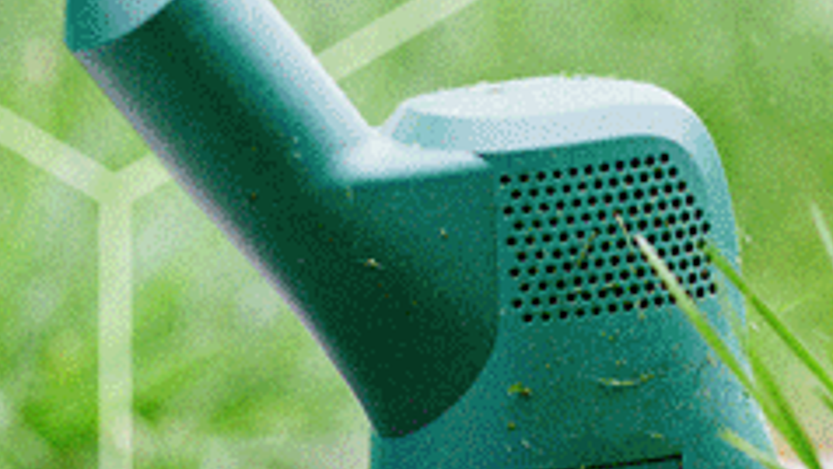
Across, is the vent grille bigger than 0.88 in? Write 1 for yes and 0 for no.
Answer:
1
